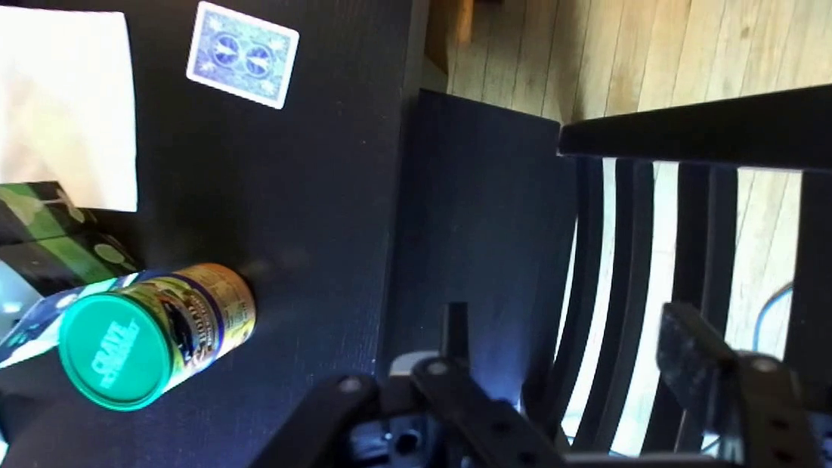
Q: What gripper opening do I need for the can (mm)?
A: Close to 83 millimetres.
